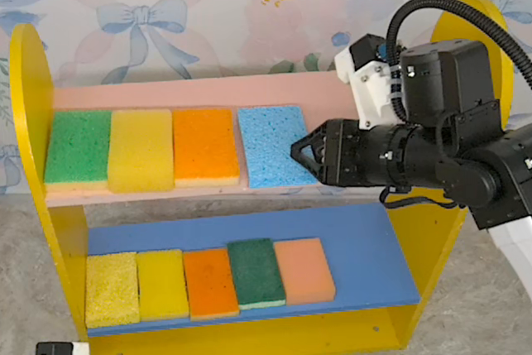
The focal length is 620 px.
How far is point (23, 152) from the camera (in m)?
0.617
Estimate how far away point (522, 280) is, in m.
0.504
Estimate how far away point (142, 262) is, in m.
0.929
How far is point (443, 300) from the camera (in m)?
1.082
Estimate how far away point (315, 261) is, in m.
0.923
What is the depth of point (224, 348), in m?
1.012
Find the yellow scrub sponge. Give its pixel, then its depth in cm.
(163, 274), 91.7 cm
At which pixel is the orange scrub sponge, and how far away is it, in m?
(208, 278), 0.910 m
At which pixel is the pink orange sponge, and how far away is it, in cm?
(306, 275), 91.1 cm
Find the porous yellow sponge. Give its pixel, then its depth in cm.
(112, 278), 91.1 cm
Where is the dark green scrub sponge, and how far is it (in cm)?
(254, 263), 92.4 cm
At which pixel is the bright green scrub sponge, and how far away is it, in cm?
(77, 146), 68.7 cm
